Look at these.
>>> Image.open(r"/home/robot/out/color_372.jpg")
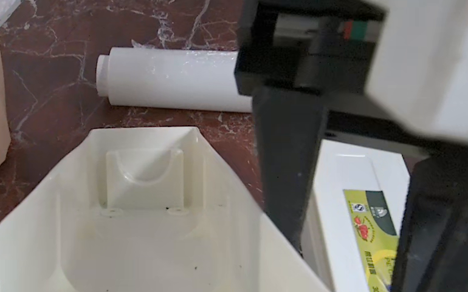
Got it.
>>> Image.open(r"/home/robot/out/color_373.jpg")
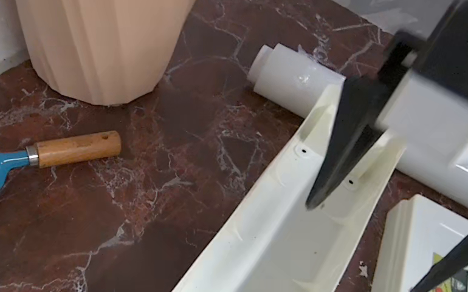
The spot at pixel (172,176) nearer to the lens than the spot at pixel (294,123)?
yes
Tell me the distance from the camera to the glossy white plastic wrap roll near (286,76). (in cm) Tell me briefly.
About 48.1 centimeters.
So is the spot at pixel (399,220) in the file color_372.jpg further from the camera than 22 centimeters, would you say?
yes
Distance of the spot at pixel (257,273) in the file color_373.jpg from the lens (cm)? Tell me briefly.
Estimated at 35.9 centimeters.
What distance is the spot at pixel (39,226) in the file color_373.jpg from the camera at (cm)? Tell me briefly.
I'd estimate 31.3 centimeters.
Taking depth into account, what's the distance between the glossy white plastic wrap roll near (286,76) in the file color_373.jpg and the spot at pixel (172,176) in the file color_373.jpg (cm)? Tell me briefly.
Roughly 16.9 centimeters.
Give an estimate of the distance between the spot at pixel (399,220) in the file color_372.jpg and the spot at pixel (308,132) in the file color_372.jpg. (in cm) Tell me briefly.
Straight line: 24.1 centimeters.
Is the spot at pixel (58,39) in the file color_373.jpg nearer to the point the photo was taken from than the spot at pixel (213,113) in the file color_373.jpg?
yes
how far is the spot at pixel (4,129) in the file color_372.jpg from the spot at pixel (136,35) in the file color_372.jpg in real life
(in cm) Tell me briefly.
Somewhere around 23.6 centimeters.
